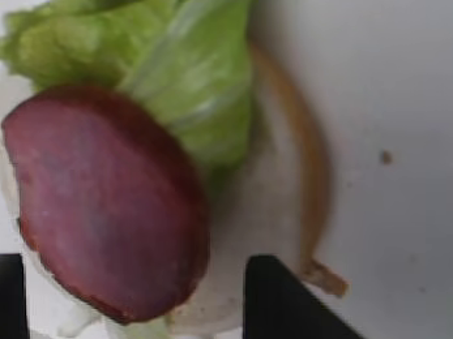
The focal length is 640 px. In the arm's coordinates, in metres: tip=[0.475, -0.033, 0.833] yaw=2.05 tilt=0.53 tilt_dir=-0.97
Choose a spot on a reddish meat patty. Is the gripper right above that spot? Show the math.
Reddish meat patty: pixel (114, 207)
Going straight down, the gripper lands at: (174, 260)
Offset right in the picture ≈ -0.013 m
Offset up in the picture ≈ 0.009 m
Picture right, in the arm's axes = (cos(yaw), sin(yaw)) = (cos(2.05), sin(2.05)) = (-0.461, 0.887)
Picture up, in the arm's axes = (-sin(yaw), cos(yaw)) = (-0.887, -0.461)
Move = offset right * picture right + offset up * picture up = -0.013 * (-0.461, 0.887) + 0.009 * (-0.887, -0.461) = (-0.002, -0.016) m
New position = tip + move = (0.475, -0.033) + (-0.002, -0.016) = (0.473, -0.049) m
Length of the move = sqrt((-0.002)^2 + (-0.016)^2) = 0.016 m
Lined up (within 0.02 m)? 0.016 < 0.02, so yes
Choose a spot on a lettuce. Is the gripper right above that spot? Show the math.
Lettuce: pixel (157, 34)
Going straight down, the gripper lands at: (174, 260)
Offset right in the picture ≈ -0.009 m
Offset up in the picture ≈ 0.045 m
Picture right, in the arm's axes = (cos(yaw), sin(yaw)) = (cos(2.05), sin(2.05)) = (-0.461, 0.887)
Picture up, in the arm's axes = (-sin(yaw), cos(yaw)) = (-0.887, -0.461)
Move = offset right * picture right + offset up * picture up = -0.009 * (-0.461, 0.887) + 0.045 * (-0.887, -0.461) = (-0.036, -0.029) m
New position = tip + move = (0.475, -0.033) + (-0.036, -0.029) = (0.439, -0.062) m
Length of the move = sqrt((-0.036)^2 + (-0.029)^2) = 0.046 m
Lined up (within 0.02 m)? 0.046 >= 0.02, so no
